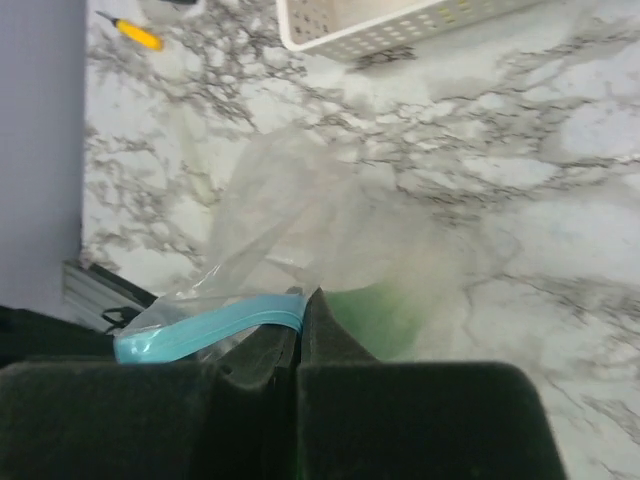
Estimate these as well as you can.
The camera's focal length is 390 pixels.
(1) From where this photo was taken, how far away is the spot at pixel 220,155?
a: 359 millimeters
b: 511 millimeters
Solution: b: 511 millimeters
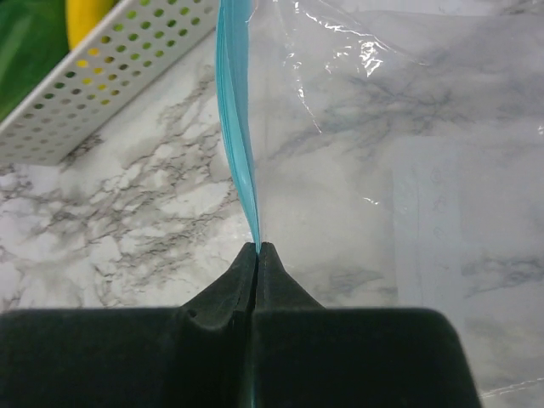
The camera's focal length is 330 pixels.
(2) From where this photo was taken, how far away is the spot at pixel 279,13?
a: 284 millimeters
b: 467 millimeters
Solution: a: 284 millimeters
